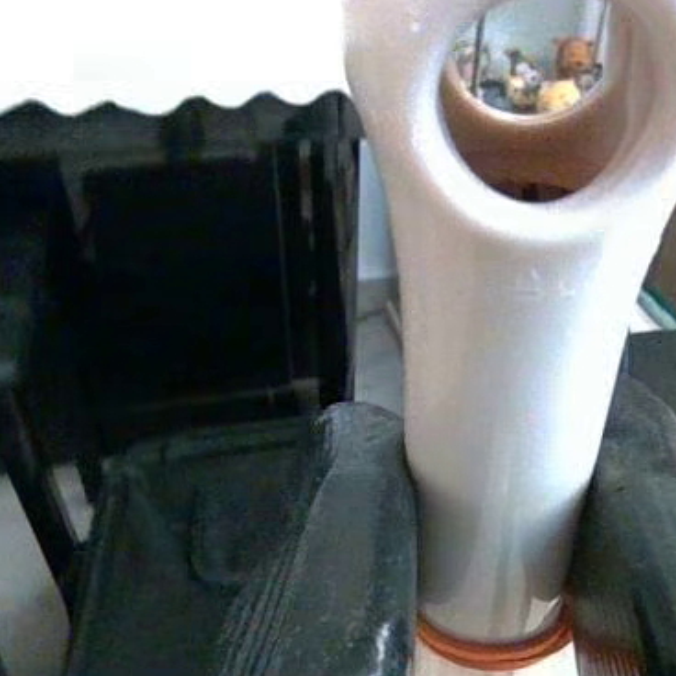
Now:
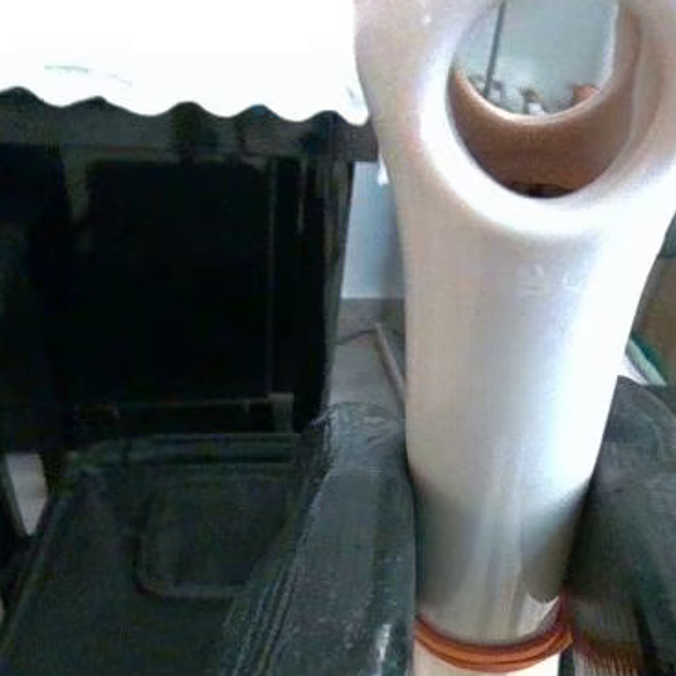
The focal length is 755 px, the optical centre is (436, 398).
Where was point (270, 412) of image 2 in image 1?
[296, 398]
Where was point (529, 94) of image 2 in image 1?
[516, 55]
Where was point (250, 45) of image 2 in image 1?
[248, 33]
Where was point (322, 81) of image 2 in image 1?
[322, 61]
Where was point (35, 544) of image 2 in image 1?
[91, 549]
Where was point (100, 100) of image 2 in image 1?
[110, 104]
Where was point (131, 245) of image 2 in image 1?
[145, 247]
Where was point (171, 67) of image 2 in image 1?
[174, 64]
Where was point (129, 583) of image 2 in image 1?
[186, 576]
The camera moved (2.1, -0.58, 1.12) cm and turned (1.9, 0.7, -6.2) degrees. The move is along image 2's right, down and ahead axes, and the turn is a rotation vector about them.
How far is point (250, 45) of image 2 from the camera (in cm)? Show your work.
In image 1: (248, 33)
Lens distortion: small
Without the rotation = (248, 33) rotated by (-1.9, -0.7, 6.2) degrees = (280, 44)
Shift in x = 280 - 250 = 30 px
Pixels from centre = 280 - 436 = -156 px
Depth = (focal length × move right - pixels from centre × move ahead) / shift = (755 × 2.1 - (-156) × 1.12) / 30 = (1585.5 - (-174.72)) / 30 = 1760.22 / 30 = 58.7 cm
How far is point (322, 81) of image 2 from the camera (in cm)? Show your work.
In image 1: (322, 61)
Lens distortion: small
Without the rotation = (322, 61) rotated by (-1.9, -0.7, 6.2) degrees = (350, 79)
Shift in x = 350 - 322 = 28 px
Pixels from centre = 350 - 436 = -86 px
Depth = (focal length × move right - pixels from centre × move ahead) / shift = (755 × 2.1 - (-86) × 1.12) / 28 = (1585.5 - (-96.32)) / 28 = 1681.82 / 28 = 60.1 cm
